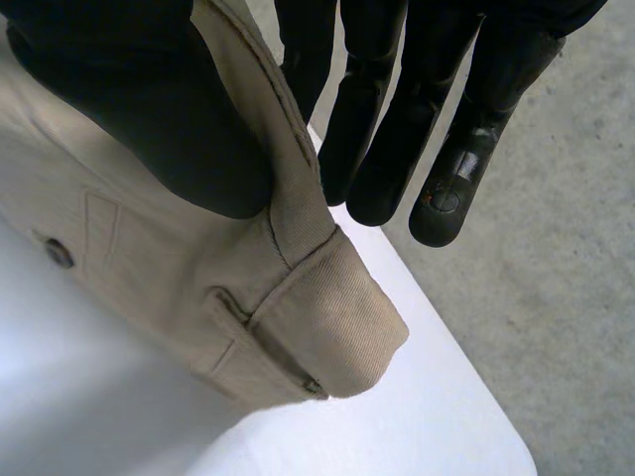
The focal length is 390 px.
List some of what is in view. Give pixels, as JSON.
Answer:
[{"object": "dark button", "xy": [59, 253]}]

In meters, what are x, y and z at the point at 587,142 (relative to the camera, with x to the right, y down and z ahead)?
(0.440, -0.149, 0.622)

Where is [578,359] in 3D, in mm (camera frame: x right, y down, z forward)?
(451, 212, 659)

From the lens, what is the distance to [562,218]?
651 millimetres

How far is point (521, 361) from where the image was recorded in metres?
0.707

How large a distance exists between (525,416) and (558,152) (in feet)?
1.562

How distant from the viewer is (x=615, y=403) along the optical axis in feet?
2.094

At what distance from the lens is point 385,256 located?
76.2 cm

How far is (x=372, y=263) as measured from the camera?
71.0 centimetres

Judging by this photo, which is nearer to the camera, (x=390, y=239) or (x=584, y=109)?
(x=584, y=109)

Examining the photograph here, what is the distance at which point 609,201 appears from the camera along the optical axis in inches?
24.23

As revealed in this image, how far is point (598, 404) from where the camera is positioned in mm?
651

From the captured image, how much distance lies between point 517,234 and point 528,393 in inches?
11.46

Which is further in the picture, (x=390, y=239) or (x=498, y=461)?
(x=390, y=239)

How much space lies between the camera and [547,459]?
0.700m

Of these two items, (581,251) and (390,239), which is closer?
(581,251)

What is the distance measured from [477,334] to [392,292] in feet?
0.650

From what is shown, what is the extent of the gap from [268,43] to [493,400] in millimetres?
907
